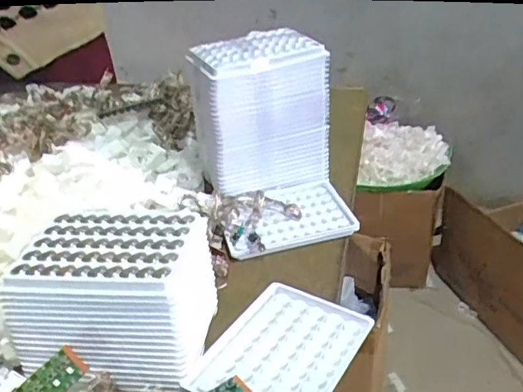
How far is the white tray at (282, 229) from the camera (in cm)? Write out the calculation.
Endpoints: (225, 238), (350, 209)
True span ~ 13.4 cm
Apparent span = sqrt((350 - 225)**2 + (238 - 209)**2) = 128 px
Focal length ~ 530 px
Depth = focal length * true span / apparent span = 530 * 13.4 / 128 = 55.5 cm
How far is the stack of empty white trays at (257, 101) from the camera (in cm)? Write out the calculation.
Endpoints: (257, 31), (257, 190)
True span ~ 17.7 cm
Apparent span = 190 - 31 = 159 px
Depth = focal length * true span / apparent span = 530 * 17.7 / 159 = 59.0 cm
